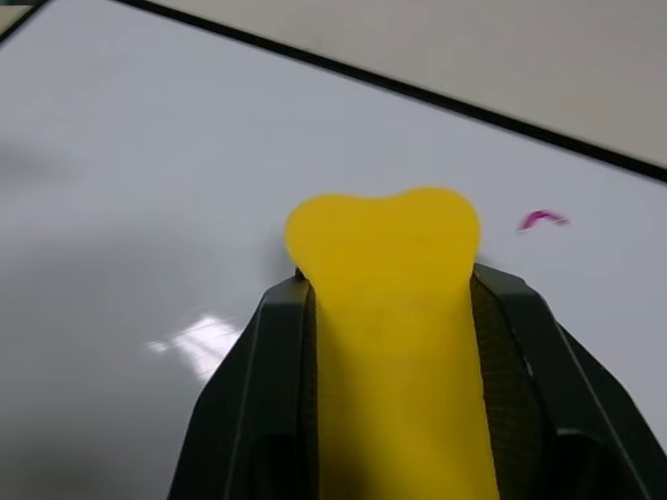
### Give me the depth of the small red drawing near [540, 215]. Roughly is fine. Answer in a sentence.
The distance between the camera and the small red drawing near [540, 215] comes out to 14 cm.

### Point [545, 381] vs the eraser near [384, 295], which is nearer the lens? Answer in a sentence.
Measured from the camera, the closer of point [545, 381] and the eraser near [384, 295] is point [545, 381].

### What's nearer the camera in this picture, point [342, 455] or point [557, 412]? Answer in a sentence.
Looking at point [342, 455] and point [557, 412], what sits nearer the lens is point [557, 412].

### Please determine how far apart the eraser near [384, 295] and the small red drawing near [540, 215] are. Roughly is fine. Answer in a sentence.
The actual distance between the eraser near [384, 295] and the small red drawing near [540, 215] is close to 6 cm.

### Quick check: how far is point [545, 381] from point [342, 455]? Roughly is fine. Answer in a sentence.
Taking depth into account, point [545, 381] and point [342, 455] are 4 cm apart.

